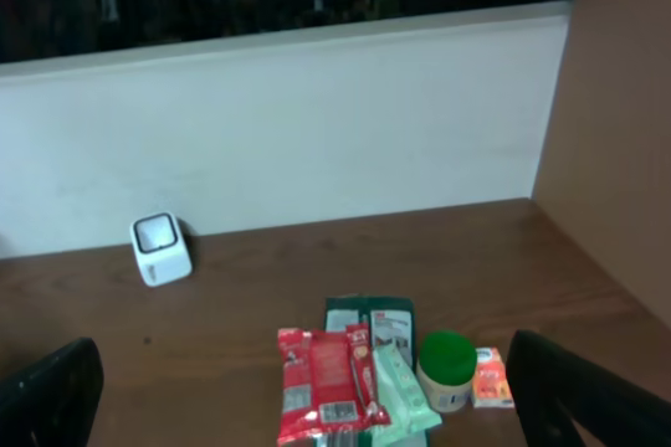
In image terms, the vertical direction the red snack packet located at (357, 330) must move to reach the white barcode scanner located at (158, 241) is up.
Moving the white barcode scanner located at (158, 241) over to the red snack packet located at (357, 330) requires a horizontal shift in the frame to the right.
